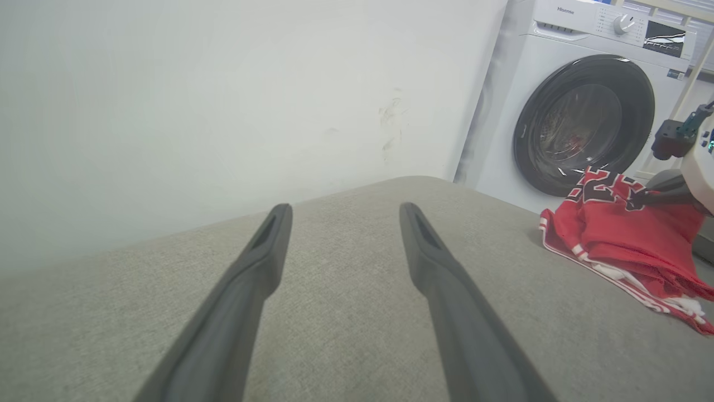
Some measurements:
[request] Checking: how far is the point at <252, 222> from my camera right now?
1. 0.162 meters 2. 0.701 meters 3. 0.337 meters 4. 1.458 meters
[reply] 3.
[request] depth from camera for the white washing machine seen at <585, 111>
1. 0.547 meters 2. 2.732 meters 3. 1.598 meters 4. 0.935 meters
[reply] 4.
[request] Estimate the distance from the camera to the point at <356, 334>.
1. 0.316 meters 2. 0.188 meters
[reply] 2.
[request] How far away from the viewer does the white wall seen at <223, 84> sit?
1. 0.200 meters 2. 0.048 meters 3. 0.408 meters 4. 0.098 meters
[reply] 3.
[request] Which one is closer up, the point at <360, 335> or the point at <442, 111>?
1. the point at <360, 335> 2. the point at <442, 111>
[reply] 1.
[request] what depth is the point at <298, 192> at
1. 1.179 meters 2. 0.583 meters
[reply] 2.
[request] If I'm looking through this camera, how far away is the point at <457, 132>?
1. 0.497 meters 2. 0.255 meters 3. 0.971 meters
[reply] 3.
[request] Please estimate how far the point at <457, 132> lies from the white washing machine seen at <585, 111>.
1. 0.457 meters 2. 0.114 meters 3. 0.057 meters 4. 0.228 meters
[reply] 1.
